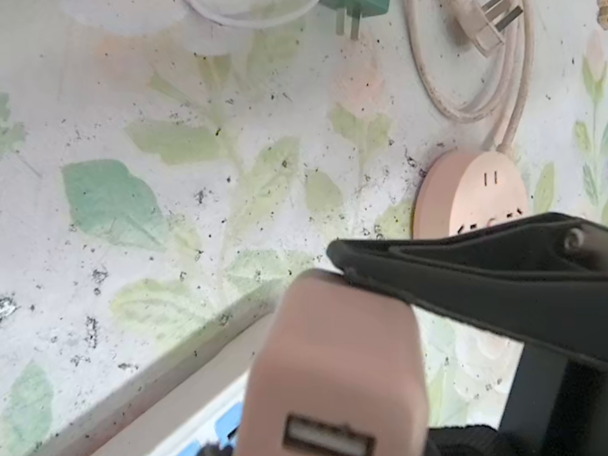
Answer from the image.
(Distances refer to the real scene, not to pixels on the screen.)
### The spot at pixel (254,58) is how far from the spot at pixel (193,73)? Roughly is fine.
Around 36 mm

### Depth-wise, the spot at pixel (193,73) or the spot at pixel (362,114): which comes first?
The spot at pixel (193,73)

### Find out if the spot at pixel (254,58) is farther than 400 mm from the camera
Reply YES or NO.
NO

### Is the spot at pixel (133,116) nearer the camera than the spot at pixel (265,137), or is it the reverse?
The spot at pixel (133,116)

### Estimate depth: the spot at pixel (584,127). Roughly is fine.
Around 524 mm

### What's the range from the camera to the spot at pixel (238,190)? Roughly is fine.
Around 280 mm

